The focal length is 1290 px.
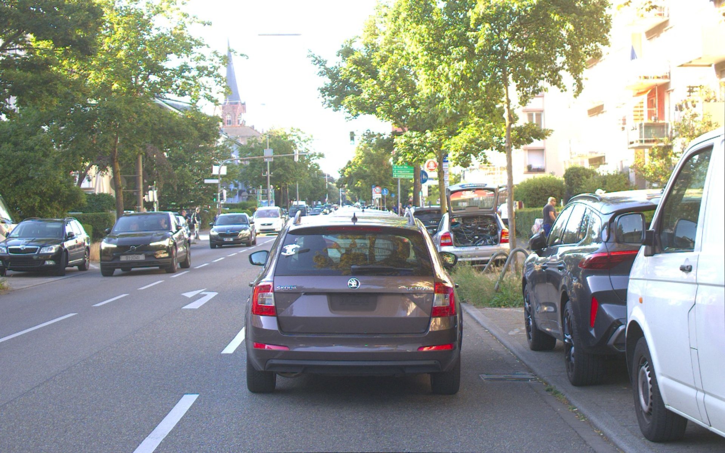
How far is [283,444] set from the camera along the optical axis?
8.95 m

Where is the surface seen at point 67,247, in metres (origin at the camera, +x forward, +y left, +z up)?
(32.86, 7.44, -0.64)

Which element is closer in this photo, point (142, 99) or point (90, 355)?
point (90, 355)

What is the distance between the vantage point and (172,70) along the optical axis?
42.5 meters

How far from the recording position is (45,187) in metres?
47.3

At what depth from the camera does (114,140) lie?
130ft

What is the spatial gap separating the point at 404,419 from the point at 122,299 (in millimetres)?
13862

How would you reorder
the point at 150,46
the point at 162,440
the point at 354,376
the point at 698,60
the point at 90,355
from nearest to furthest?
the point at 162,440
the point at 354,376
the point at 90,355
the point at 150,46
the point at 698,60

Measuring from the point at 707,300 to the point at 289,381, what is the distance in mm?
3860

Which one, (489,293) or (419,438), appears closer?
(419,438)

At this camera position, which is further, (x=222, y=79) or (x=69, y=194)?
(x=69, y=194)

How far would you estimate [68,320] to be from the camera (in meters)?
18.5

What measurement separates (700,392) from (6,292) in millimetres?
20868

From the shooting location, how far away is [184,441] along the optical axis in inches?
336

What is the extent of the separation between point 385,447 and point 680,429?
184 cm

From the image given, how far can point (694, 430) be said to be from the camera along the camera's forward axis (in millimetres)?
7867

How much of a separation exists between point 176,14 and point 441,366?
34.2 m

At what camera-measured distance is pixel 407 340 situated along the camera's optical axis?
9430mm

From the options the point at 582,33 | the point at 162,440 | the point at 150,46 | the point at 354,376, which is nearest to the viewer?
the point at 162,440

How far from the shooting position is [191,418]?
31.1 feet

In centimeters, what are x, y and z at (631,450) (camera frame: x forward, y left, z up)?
(818, -172, -144)

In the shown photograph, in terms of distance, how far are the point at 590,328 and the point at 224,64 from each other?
33102 mm

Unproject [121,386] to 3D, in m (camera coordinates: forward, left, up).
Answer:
(10.97, 2.02, -1.39)
